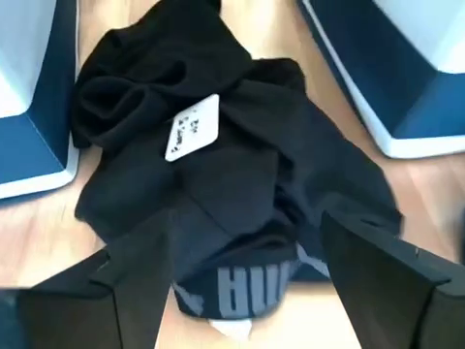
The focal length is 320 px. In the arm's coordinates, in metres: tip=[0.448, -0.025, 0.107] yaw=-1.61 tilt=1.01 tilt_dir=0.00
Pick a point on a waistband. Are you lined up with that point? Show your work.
Waistband: pixel (231, 285)
Going straight down, the gripper lands at: (248, 298)
Error right in the image ≈ -0.009 m
Error up in the image ≈ 0.006 m
Image right, in the arm's axes = (cos(yaw), sin(yaw)) = (cos(-1.61), sin(-1.61)) = (-0.039, -0.999)
Image up, in the arm's axes = (-sin(yaw), cos(yaw)) = (0.999, -0.039)
Move = error right × image right + error up × image up = -0.009 × (-0.039, -0.999) + 0.006 × (0.999, -0.039) = (0.006, 0.009) m
Goal = tip + move = (0.448, -0.025) + (0.006, 0.009) = (0.454, -0.016) m
Length of the move = √(0.006² + 0.009²) = 0.011 m
Lined up (within 0.02 m)? 0.011 < 0.02, so yes
